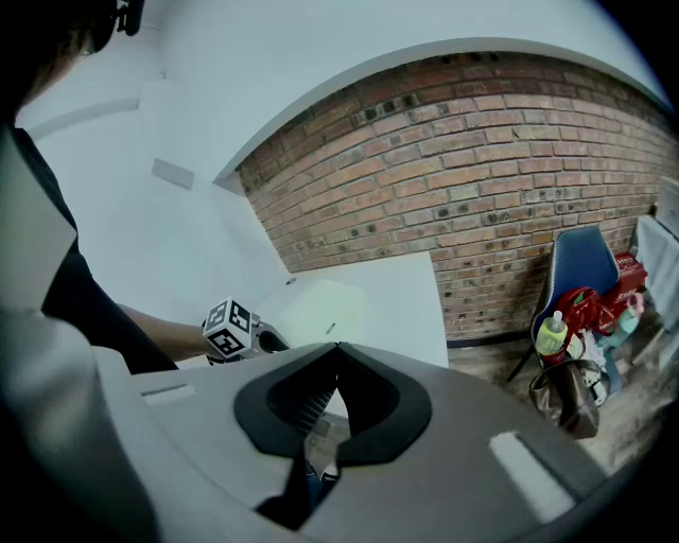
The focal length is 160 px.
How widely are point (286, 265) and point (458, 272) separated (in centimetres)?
92.2

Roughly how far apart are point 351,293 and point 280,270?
551 mm

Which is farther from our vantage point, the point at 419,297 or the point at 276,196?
the point at 276,196

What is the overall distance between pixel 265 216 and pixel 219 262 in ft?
1.113

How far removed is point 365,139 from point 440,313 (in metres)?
0.603

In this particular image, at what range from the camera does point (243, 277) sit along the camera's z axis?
0.754 metres

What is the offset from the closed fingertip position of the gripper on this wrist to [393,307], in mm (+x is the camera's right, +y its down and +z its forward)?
(159, 68, 347)

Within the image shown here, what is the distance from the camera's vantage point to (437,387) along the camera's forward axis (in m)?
0.052

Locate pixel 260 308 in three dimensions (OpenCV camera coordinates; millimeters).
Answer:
(-415, 214, 754)

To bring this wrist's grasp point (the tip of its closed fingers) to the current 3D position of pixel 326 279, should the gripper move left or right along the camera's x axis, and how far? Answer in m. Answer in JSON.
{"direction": "left", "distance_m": 0.066}

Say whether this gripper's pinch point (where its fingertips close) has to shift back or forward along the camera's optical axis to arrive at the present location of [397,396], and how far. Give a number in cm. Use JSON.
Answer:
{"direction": "back", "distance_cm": 5.3}

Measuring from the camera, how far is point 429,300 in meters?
0.413

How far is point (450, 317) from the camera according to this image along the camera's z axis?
777 mm

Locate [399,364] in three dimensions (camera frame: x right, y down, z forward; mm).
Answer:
(31, 52, 75)

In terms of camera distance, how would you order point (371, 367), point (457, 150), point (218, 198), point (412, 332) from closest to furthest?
point (371, 367) → point (412, 332) → point (457, 150) → point (218, 198)

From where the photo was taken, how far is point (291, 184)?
658mm

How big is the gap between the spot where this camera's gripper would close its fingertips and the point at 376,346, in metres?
0.310

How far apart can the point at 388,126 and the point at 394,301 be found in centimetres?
58.1

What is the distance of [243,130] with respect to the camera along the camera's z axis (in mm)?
426

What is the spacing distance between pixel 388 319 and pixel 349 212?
448 mm

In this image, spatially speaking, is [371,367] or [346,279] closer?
[371,367]

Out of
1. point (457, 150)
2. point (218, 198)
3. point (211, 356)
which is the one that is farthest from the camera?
point (218, 198)

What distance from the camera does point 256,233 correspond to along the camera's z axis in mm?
826

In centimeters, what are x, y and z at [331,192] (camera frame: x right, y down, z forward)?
(-4.2, -30.5, 62.6)

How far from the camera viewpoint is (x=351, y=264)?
78.1 cm

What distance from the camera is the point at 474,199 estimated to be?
45.5 centimetres

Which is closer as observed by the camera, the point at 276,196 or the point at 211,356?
the point at 211,356
